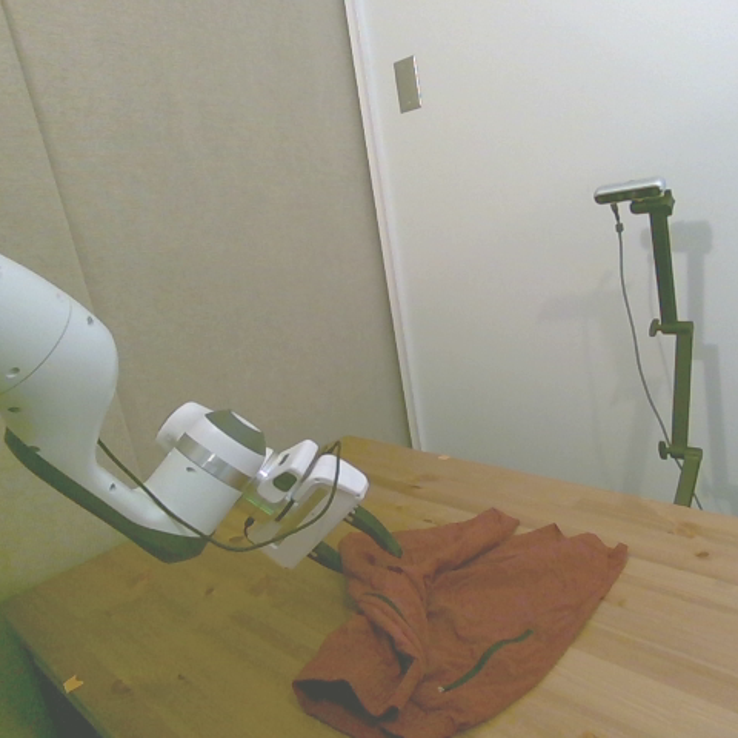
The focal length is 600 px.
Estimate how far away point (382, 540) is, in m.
0.816
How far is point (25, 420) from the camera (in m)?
0.513
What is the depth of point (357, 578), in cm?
85.9
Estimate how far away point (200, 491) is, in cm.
66.8
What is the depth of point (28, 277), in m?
0.485
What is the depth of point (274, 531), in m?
0.834
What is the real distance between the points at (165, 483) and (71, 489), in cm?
10.9
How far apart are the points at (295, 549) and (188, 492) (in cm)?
22.5
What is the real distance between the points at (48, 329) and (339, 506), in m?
0.414
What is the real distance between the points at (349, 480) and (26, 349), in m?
0.402
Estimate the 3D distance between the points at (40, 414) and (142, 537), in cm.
19.1
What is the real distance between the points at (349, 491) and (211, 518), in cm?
17.0
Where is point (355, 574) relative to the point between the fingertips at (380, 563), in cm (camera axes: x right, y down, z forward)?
-3.6, 1.8, 0.9
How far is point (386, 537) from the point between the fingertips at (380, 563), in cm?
5.7
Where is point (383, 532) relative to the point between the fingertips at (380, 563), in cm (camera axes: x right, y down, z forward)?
0.7, -5.2, -3.1
